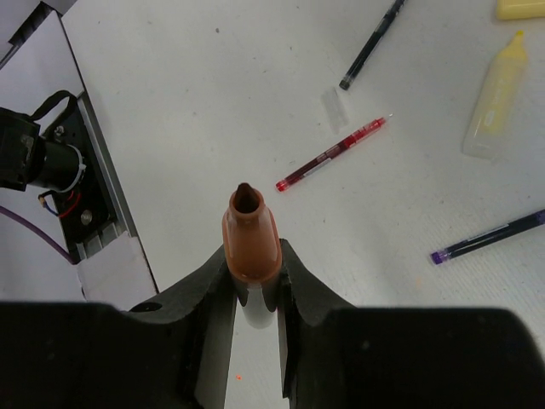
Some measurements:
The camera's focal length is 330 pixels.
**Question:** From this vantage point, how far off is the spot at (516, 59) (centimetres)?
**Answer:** ~25.5 centimetres

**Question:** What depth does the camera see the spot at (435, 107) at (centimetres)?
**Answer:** ~28.4 centimetres

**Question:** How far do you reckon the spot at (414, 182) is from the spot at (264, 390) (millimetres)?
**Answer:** ~231 millimetres

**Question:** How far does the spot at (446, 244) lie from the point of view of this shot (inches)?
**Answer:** ~10.4 inches

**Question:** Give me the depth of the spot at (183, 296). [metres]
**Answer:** ~0.084 metres

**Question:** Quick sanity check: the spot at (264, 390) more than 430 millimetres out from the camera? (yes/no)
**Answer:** no

